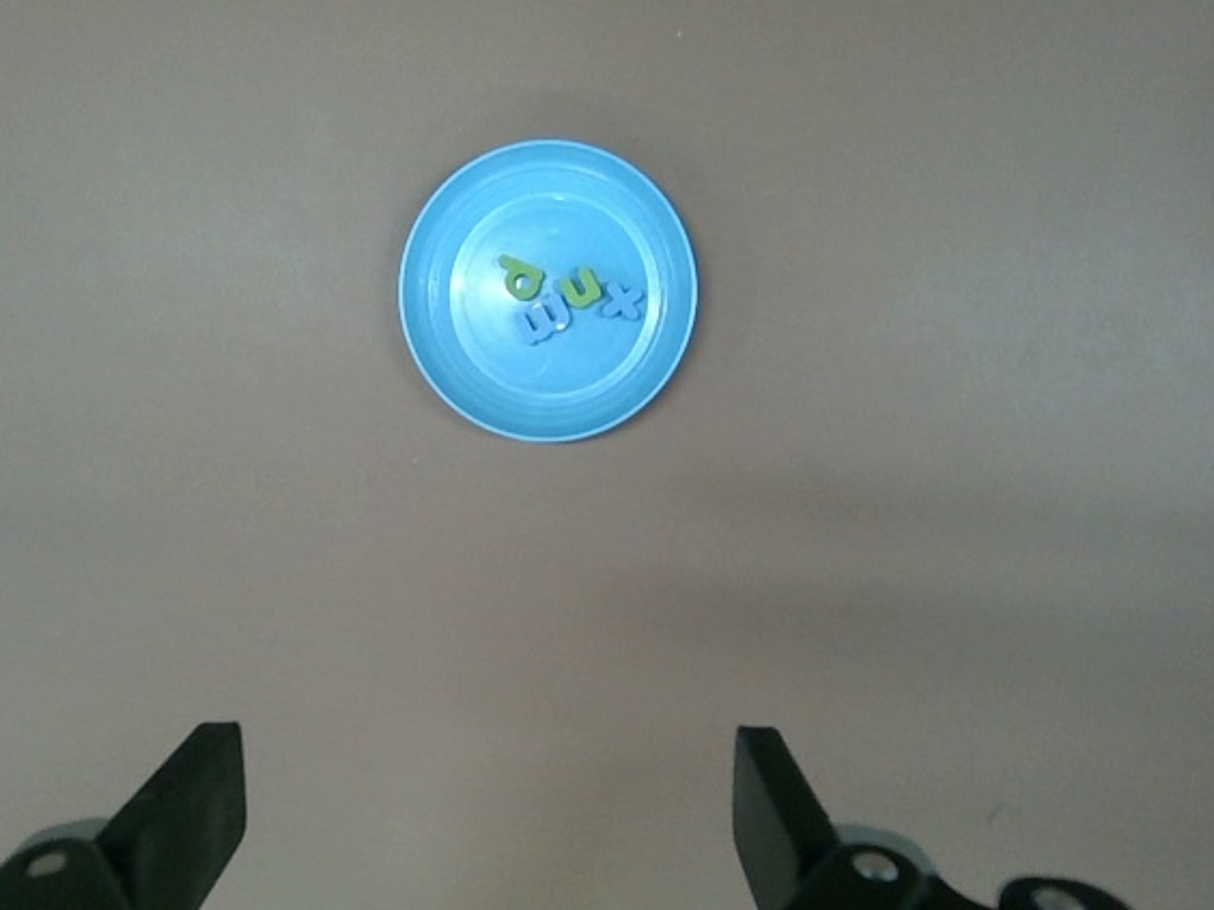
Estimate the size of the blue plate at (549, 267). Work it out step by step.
True size: about 19.9 cm
Opposite edges: (547, 140), (547, 439)
Size in the image = 439 - 140 = 299 px
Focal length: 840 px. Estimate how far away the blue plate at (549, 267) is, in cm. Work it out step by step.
Distance = focal length * true size / size in the image = 840 * 19.9 / 299 = 55.9 cm
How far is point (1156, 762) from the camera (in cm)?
60.1
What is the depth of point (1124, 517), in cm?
58.1
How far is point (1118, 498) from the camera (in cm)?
58.0
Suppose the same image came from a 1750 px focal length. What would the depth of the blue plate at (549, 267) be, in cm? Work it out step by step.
Distance = focal length * true size / size in the image = 1750 * 19.9 / 299 = 116.5 cm
